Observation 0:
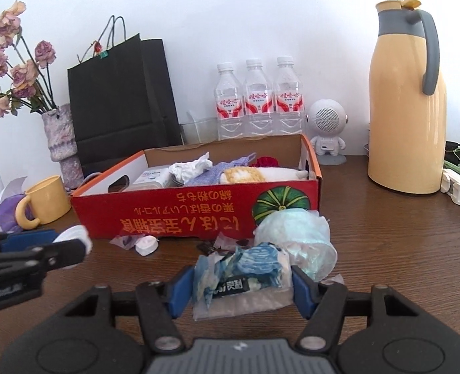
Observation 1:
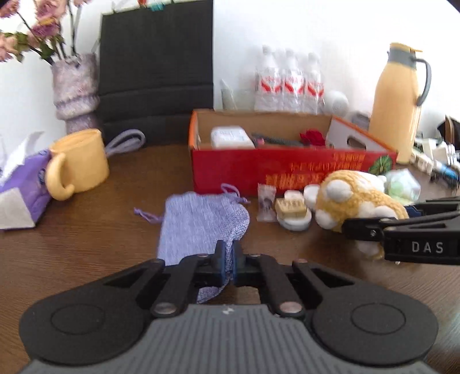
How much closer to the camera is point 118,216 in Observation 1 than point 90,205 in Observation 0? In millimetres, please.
53 millimeters
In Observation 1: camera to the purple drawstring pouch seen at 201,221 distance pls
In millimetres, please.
About 220 millimeters
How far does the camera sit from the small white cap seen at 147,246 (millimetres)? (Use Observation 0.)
About 274 millimeters
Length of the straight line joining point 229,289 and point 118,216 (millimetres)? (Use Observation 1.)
About 166 millimeters
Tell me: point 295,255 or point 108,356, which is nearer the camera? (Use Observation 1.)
Point 108,356
